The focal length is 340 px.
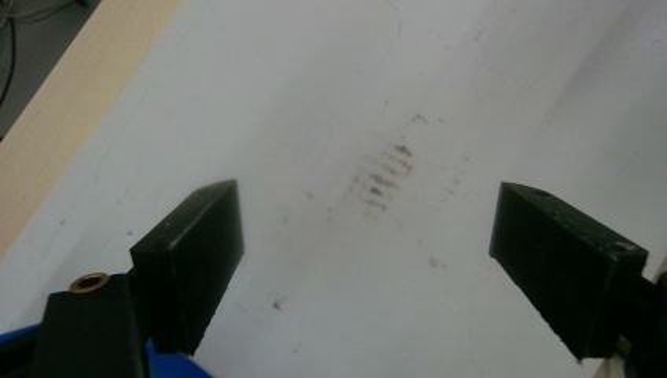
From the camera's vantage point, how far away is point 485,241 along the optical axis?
0.301 meters

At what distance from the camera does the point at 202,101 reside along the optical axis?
32.8cm

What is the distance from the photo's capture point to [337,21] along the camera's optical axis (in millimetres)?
327

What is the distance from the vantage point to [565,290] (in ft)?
0.243

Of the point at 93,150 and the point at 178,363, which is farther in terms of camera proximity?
the point at 93,150

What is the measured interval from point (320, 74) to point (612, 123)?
0.877 ft

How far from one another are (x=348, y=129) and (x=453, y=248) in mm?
142

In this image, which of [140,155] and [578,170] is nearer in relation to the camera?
[578,170]

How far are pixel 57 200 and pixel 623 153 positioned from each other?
527mm

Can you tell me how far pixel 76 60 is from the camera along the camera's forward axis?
0.343m

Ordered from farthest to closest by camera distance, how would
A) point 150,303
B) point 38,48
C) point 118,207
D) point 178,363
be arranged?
point 38,48, point 118,207, point 178,363, point 150,303

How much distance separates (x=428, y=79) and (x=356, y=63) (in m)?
0.069

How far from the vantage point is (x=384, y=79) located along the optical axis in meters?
0.319

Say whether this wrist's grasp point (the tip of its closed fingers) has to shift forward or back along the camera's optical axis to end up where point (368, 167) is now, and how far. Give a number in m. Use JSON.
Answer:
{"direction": "forward", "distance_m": 0.199}

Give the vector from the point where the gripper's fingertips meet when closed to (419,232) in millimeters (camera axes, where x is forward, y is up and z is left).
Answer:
(191, -31, -67)

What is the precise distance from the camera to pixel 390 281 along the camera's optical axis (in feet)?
0.994

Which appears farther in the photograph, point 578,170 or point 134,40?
point 134,40

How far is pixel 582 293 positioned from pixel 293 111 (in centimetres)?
28.4

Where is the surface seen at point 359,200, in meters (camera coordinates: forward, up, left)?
(0.311, -0.010, -0.023)

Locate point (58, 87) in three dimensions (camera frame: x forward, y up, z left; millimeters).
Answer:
(341, 103, 277)

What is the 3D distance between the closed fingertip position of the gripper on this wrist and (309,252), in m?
0.205

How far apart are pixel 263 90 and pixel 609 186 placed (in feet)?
1.063

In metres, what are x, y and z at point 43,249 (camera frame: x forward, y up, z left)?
(0.325, -0.058, 0.279)

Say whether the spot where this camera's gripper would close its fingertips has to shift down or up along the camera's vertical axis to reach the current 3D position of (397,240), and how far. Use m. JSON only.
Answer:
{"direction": "down", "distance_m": 0.038}

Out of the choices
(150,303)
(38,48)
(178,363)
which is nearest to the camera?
(150,303)

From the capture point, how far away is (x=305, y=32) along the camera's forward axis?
0.327 m

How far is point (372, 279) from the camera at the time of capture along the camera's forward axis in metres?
0.304
